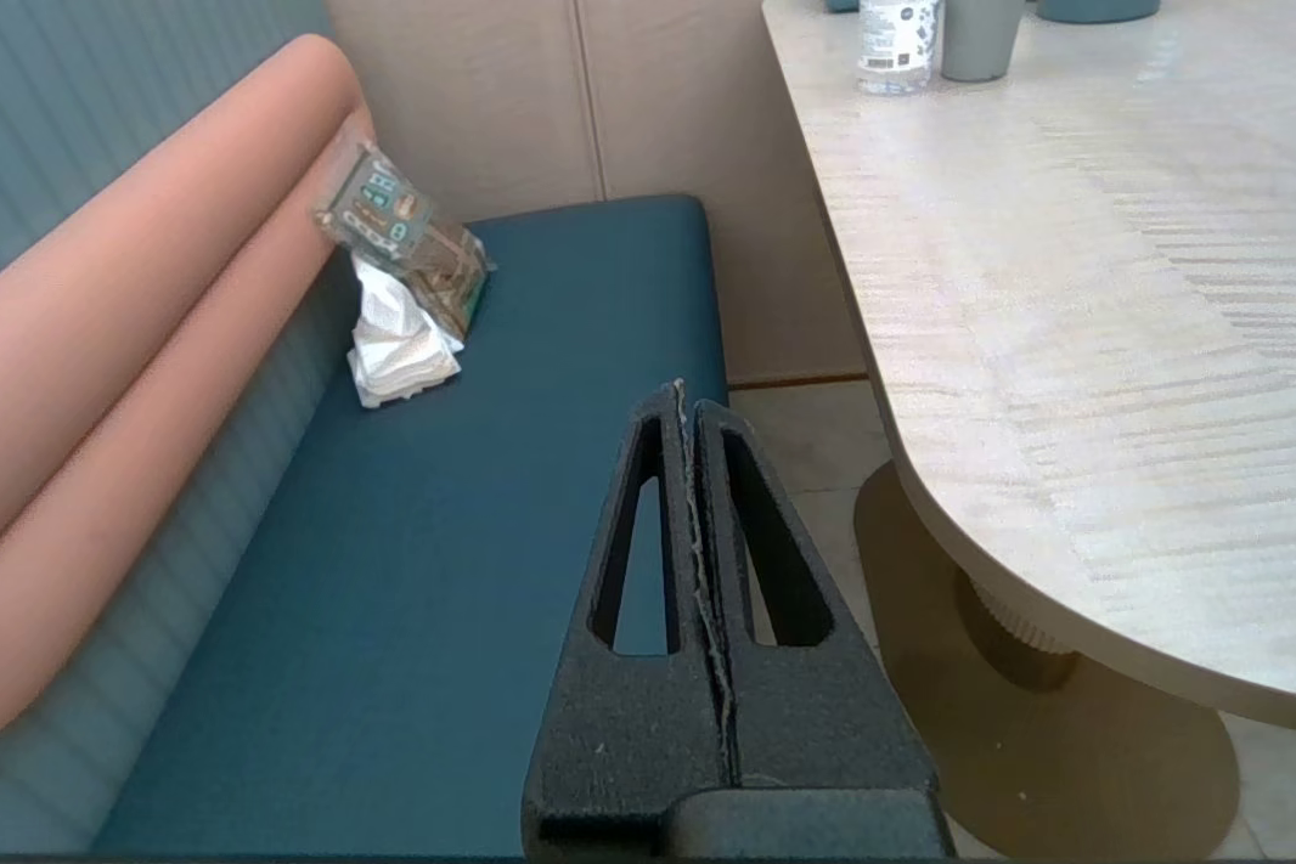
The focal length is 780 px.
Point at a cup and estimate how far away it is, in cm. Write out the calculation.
Position in the image: (967, 44)
Edges: (943, 39), (1014, 41)
Size in the image = √((1014 − 943)² + (41 − 39)²) = 71 px
True size ≈ 6.3 cm
Depth = focal length × true size / size in the image = 780 × 6.3 / 71 = 69.2 cm
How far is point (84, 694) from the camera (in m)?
0.643
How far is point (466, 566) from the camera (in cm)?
78.4
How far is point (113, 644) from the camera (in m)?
0.680
